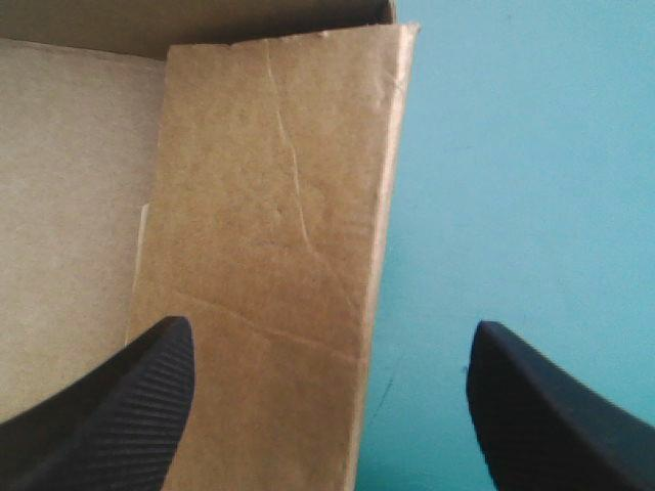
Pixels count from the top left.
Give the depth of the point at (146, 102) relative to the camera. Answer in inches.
about 8.8 in
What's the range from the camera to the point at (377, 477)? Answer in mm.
about 243 mm
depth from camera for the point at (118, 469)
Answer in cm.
about 8.3 cm
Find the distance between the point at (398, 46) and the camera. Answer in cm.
about 12.6 cm
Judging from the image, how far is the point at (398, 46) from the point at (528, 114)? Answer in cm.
about 14.3 cm
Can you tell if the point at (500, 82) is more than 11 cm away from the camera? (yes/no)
yes
